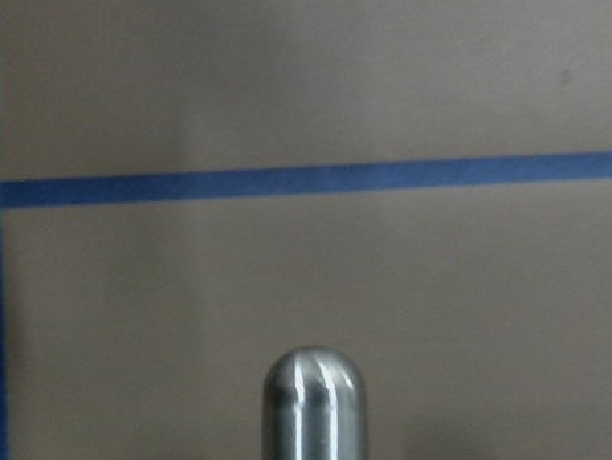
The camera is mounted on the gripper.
If I drew a straight line from the spot at pixel <57, 292> to the spot at pixel <602, 342>, how long would it be? Measure in millimetres.

Roughly 186 mm.

What is the distance between the camera and the spot at pixel <117, 137>? Measure in millimetres.

Roughly 212 mm.

At what distance from the camera does the spot at pixel <57, 292> appear? Measure in millimetres.

Roughly 205 mm.

The spot at pixel <371, 390> — depth? Measure in millimetres.

Roughly 207 mm.

What's the distance from my viewpoint to the spot at pixel <602, 342>? Measure in millimetres.

Roughly 214 mm.

Checking: how far is the spot at pixel <82, 37> from my camera right now? Measure in millimetres.

Roughly 215 mm.

Please tell me the depth of the spot at pixel <130, 338> as seen from the camera. Measure in millimetres.

Roughly 204 mm.

What's the straight distance from the spot at pixel <130, 338> over to the spot at pixel <371, 390>? Measure in millimetres.

Roughly 83 mm.

